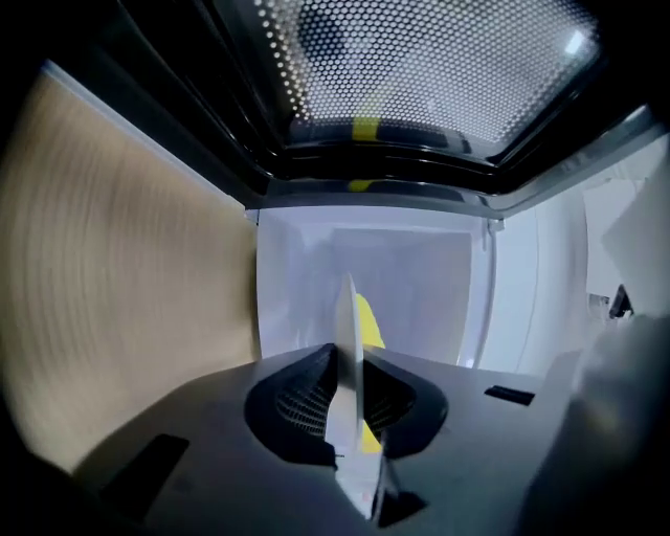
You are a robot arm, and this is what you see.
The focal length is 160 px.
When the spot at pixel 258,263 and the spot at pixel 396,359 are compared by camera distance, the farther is the spot at pixel 258,263.
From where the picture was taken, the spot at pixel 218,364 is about 90 millimeters away.
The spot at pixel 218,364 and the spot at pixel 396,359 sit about 123 millimeters from each other.
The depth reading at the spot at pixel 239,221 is 115 millimeters.
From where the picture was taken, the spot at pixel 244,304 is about 125 millimeters away.
